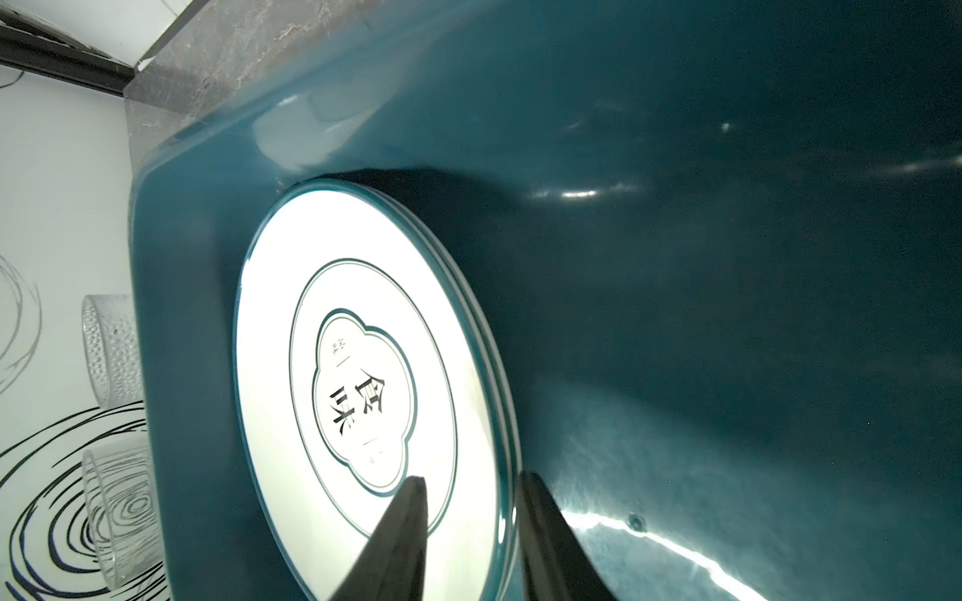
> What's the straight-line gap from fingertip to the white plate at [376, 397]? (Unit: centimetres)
7.9
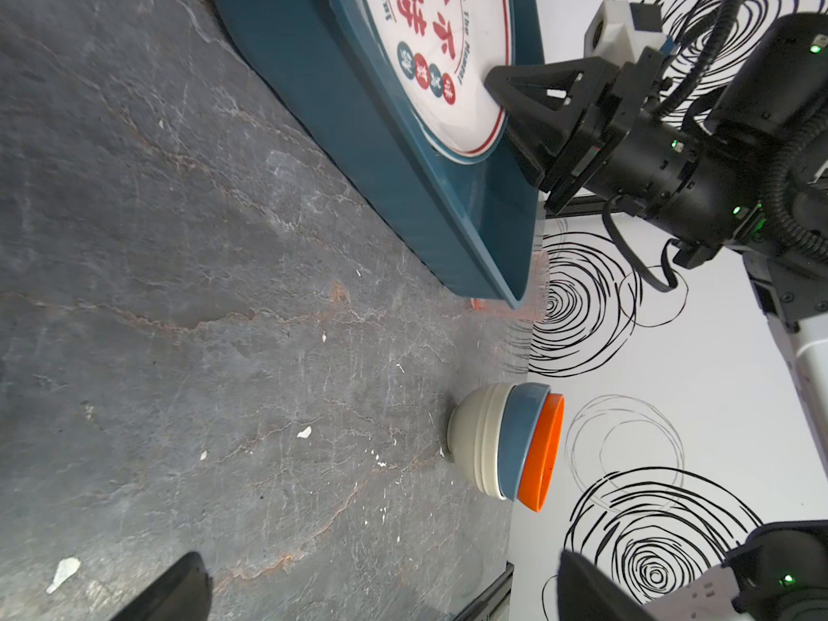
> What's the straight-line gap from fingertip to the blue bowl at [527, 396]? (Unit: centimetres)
30.7
